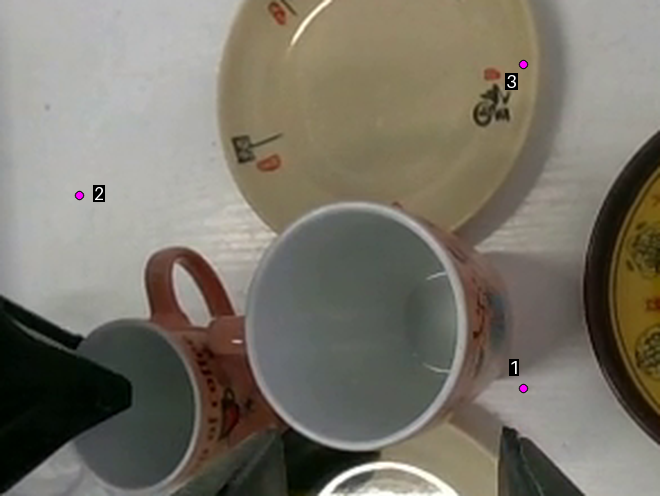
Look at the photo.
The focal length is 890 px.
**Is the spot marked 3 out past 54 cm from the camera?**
No.

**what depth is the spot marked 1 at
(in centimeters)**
36.5 cm.

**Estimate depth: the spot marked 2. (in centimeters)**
48.4 cm.

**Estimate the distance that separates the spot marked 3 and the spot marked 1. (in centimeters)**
13.4 cm.

